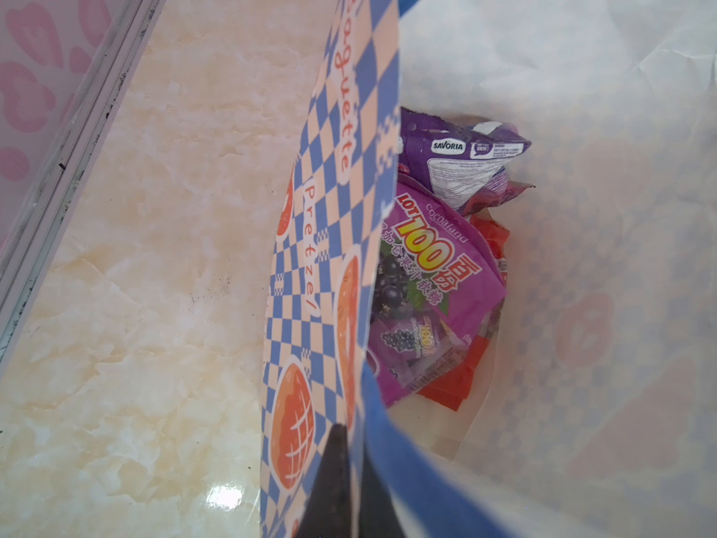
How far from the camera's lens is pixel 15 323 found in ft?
0.91

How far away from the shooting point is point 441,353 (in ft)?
0.73

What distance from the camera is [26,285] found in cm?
29.7

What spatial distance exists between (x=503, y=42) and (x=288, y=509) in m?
0.25

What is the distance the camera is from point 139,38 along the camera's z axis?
37.8cm

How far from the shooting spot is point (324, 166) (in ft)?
0.35

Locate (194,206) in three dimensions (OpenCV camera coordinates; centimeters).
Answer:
(-18.2, -6.4, 32.6)

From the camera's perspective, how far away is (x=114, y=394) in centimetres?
27.5

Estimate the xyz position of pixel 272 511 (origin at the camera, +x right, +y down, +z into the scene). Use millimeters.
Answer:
(-44, 116, 153)

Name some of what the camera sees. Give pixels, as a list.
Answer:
- red packet [485, 233]

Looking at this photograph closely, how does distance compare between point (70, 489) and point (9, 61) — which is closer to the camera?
point (70, 489)

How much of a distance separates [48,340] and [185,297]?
12.6 centimetres

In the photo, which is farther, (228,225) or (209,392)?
(228,225)

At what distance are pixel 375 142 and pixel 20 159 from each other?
0.46 metres

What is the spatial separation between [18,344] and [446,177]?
408 mm

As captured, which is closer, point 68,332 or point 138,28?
point 68,332

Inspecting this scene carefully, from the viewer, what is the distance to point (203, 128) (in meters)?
0.35

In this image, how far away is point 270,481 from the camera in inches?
6.35
